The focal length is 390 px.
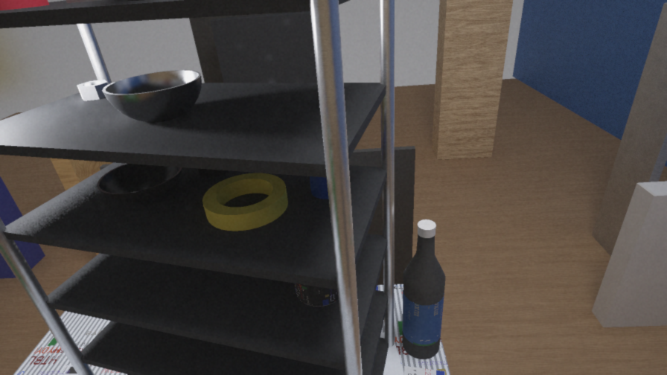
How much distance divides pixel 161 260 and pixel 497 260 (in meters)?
1.913

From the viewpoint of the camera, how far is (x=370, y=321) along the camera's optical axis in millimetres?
682

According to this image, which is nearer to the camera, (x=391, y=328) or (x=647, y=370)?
(x=391, y=328)

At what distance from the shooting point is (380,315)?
2.271 feet

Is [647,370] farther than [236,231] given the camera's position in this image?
Yes

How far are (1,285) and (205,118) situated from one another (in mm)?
2476

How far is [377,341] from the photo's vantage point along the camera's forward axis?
645 mm

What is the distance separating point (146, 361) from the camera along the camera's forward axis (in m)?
0.647

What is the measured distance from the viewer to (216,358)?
0.641 metres

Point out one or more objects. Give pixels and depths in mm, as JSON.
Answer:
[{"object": "bottle", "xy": [423, 297], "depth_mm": 691}, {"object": "nut", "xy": [92, 90], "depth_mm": 578}, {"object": "bowl", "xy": [155, 100], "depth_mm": 428}]

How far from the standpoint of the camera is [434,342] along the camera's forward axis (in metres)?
0.756

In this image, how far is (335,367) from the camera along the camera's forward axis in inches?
18.60

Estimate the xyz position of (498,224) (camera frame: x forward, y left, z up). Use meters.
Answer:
(2.297, -0.976, -0.218)

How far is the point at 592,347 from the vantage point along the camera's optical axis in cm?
154.8

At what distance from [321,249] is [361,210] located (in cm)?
9.0

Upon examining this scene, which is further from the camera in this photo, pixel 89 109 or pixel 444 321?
pixel 444 321

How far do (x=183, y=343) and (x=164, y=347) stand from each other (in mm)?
32

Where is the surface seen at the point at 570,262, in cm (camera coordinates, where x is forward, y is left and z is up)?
(197.6, -120.6, -38.1)
